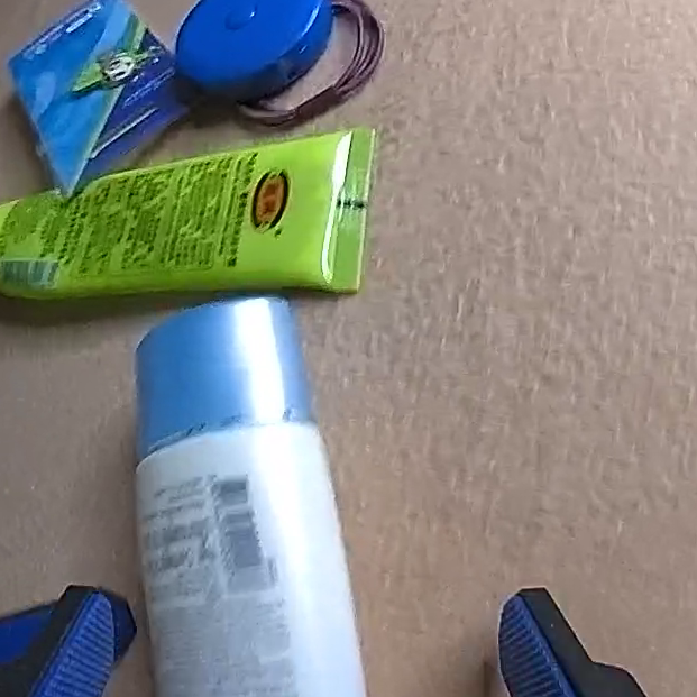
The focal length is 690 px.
Cutting the photo along a vertical line between the blue packet at (97, 86) and the green tube, which half, right or left, would the blue packet at (97, 86) end up in? left
Loading items starting from the right side of the image, is the blue packet at (97, 86) loaded before or after the green tube? after
